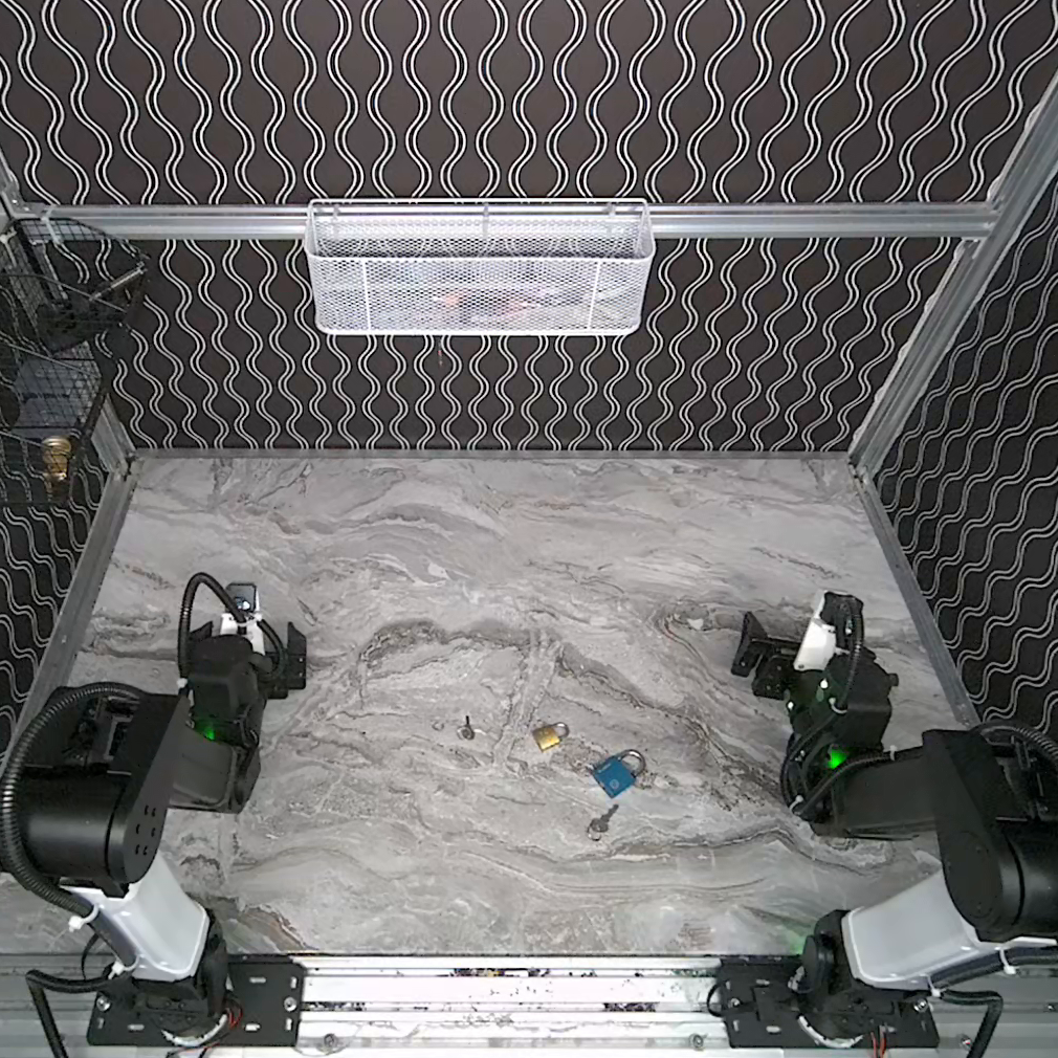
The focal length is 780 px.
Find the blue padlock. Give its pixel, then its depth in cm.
(619, 774), 89.9 cm
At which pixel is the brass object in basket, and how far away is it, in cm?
(54, 447), 82.2 cm
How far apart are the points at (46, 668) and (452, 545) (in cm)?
57.2
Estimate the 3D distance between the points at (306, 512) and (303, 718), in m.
0.33
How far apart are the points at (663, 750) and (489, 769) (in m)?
0.21
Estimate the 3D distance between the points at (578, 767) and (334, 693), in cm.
30.9
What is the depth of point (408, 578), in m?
1.08
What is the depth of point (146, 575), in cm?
107.5
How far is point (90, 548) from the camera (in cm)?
116.9
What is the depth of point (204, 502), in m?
1.16
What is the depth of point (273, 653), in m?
0.83
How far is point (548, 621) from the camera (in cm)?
103.3
